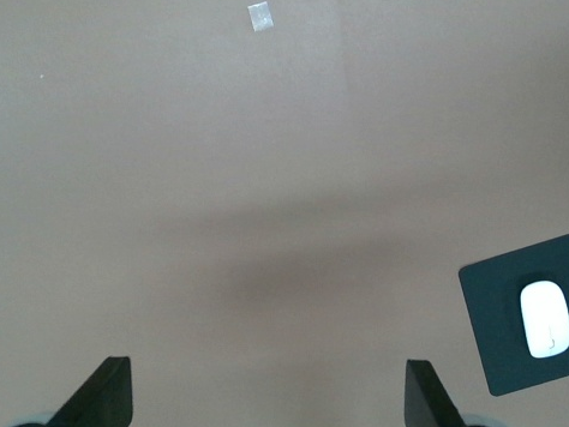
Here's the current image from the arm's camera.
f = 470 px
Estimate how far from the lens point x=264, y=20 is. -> 54.9 cm
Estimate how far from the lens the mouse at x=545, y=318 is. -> 61.6 cm
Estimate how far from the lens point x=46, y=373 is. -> 67.4 cm
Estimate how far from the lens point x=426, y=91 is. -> 56.4 cm
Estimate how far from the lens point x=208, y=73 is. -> 56.7 cm
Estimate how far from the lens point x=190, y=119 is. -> 58.2 cm
